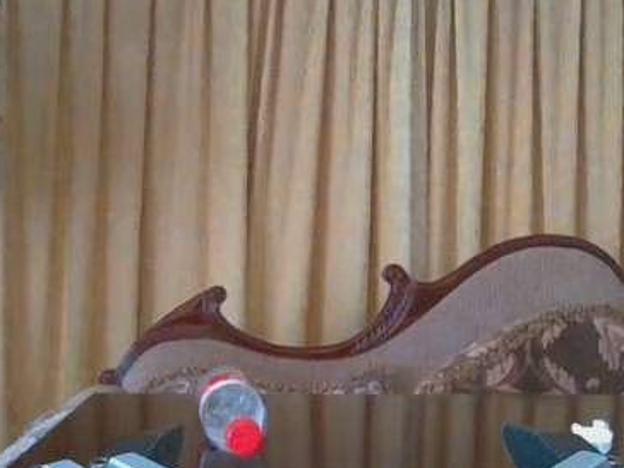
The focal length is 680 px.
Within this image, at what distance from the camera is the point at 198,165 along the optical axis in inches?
102.39

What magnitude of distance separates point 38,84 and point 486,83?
172.0cm

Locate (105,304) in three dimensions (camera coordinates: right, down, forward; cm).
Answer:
(-78.3, 26.9, 254.8)

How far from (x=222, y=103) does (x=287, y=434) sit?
205.1cm

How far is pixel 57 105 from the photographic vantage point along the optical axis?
2.548 m

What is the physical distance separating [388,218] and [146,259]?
94.0 cm

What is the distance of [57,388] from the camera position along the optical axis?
8.265 feet

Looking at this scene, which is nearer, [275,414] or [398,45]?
[275,414]

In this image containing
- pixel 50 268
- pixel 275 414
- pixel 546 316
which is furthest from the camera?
pixel 50 268

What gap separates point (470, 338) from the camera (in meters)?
2.031

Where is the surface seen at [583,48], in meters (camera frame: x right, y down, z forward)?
(1.100, -0.747, 2.779)

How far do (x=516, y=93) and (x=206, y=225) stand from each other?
134.5 centimetres

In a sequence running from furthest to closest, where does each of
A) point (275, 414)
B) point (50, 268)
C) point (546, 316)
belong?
point (50, 268), point (546, 316), point (275, 414)

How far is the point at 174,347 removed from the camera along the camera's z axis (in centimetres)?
199.4

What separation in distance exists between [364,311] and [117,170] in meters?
1.075

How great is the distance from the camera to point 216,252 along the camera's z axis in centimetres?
258.2

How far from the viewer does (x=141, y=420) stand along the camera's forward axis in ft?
2.471

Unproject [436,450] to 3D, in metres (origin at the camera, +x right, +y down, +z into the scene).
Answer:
(0.124, 0.215, 0.658)

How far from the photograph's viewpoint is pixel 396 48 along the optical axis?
2664 mm

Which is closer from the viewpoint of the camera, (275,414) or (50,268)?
(275,414)

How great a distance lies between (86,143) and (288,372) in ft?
4.001

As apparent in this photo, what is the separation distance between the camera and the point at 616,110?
109.30 inches

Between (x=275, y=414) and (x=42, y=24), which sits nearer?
(x=275, y=414)
